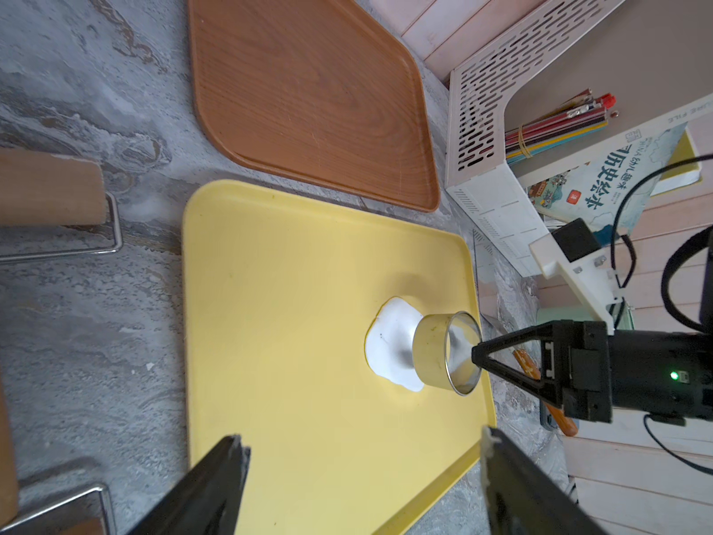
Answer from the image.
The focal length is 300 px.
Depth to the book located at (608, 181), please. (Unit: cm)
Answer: 43.4 cm
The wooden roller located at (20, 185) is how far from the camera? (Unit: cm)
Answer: 12.5 cm
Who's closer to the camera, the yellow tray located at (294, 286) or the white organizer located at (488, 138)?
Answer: the yellow tray
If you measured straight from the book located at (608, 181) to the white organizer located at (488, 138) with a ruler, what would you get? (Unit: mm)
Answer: 190 mm
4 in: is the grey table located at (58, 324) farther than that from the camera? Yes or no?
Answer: yes
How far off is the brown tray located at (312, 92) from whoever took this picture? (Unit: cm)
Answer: 28.6 cm
